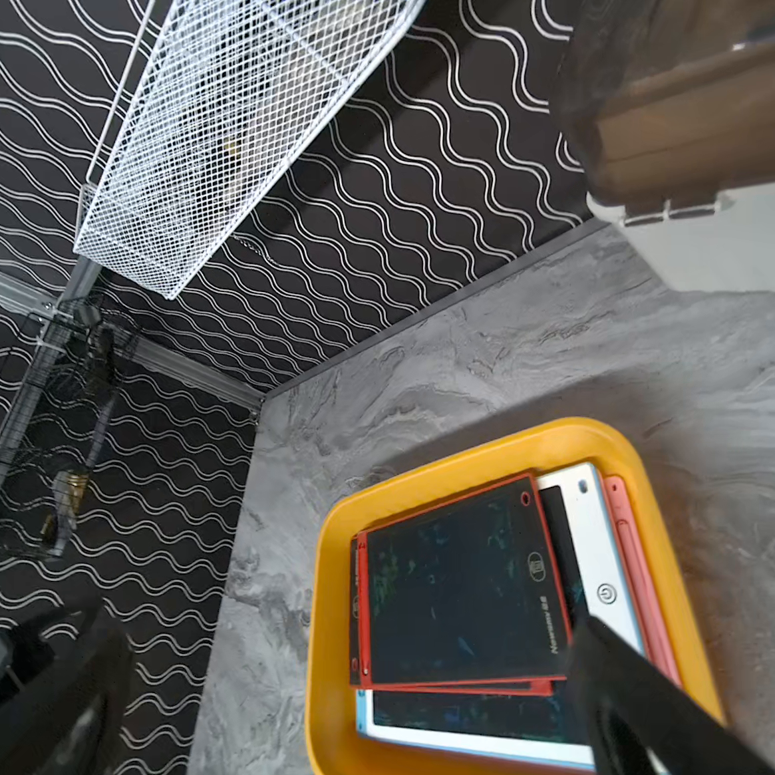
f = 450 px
the move, not forward, that aims the claw at the shallow yellow plastic storage box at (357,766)? (in millimetres) No need to be exact.
Answer:
left by 1 millimeter, then down by 412 millimeters
From the tips of the fingers, how far forward along the approach axis is the shallow yellow plastic storage box? (in millimetres) No need to be exact.
Answer:
around 176 millimeters
